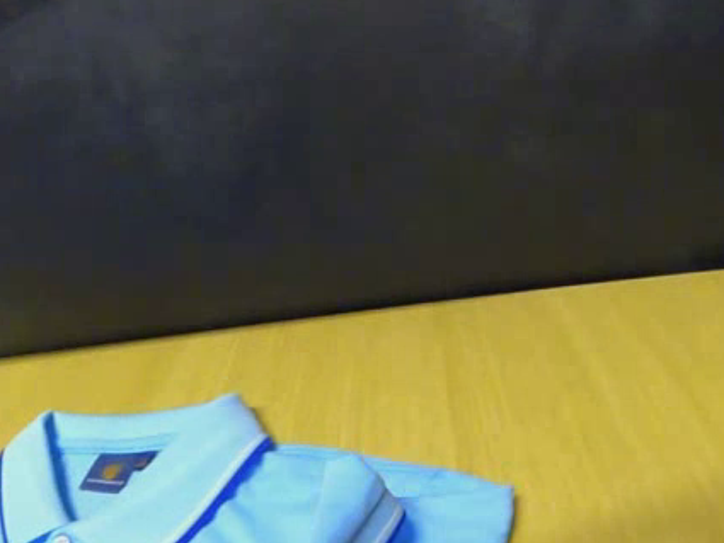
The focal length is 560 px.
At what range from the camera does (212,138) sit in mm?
332

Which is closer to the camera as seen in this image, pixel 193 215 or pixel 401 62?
pixel 401 62

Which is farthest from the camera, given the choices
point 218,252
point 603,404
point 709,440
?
point 218,252

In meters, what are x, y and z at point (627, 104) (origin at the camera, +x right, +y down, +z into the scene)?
(0.180, -0.134, 0.325)

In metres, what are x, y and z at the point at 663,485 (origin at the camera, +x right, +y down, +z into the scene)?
(0.136, 0.100, 0.196)

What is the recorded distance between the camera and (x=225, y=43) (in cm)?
30.1

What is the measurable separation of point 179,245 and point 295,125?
0.126 metres

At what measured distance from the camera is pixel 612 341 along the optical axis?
1.028 ft

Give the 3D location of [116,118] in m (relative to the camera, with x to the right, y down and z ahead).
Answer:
(-0.155, -0.119, 0.319)

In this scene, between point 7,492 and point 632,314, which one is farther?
point 632,314

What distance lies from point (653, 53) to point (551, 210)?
0.500ft

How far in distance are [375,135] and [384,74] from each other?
0.045m

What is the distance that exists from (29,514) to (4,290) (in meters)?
0.238

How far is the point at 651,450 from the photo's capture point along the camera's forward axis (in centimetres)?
21.9

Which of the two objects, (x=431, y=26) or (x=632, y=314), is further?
(x=632, y=314)

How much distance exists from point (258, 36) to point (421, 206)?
163 millimetres

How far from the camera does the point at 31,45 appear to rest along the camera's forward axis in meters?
0.284

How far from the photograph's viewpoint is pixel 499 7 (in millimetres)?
296

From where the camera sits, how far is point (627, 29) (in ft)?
0.981

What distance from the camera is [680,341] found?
11.76 inches

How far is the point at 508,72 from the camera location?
1.038 feet

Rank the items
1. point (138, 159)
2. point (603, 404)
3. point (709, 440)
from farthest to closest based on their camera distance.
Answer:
point (138, 159), point (603, 404), point (709, 440)

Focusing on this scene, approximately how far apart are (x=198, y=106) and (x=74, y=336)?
0.241 meters
